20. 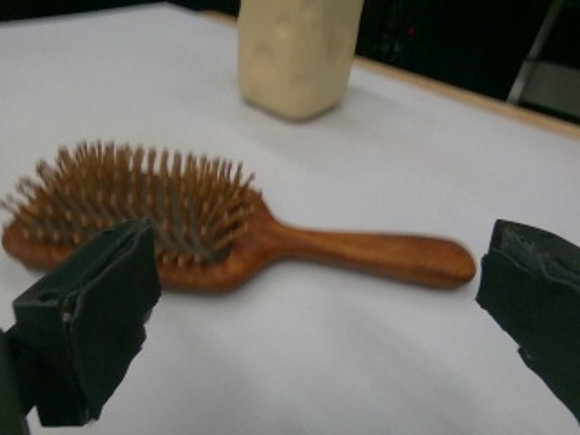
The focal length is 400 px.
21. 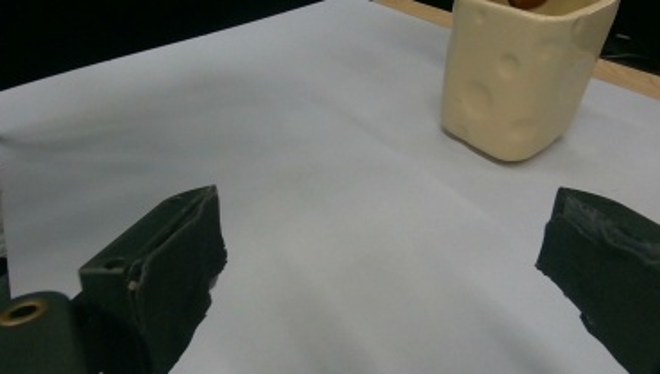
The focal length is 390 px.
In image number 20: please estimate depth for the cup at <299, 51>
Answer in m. It's roughly 0.302 meters from the lens.
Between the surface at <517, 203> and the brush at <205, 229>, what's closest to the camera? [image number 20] The brush at <205, 229>, it seems.
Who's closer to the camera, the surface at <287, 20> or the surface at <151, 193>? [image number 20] The surface at <151, 193> sits closer.
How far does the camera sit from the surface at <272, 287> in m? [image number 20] Its depth is about 0.197 meters.
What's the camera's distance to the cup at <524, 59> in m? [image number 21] Roughly 0.232 meters from the viewpoint.
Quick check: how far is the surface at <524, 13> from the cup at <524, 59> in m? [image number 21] Just about 0.027 meters.
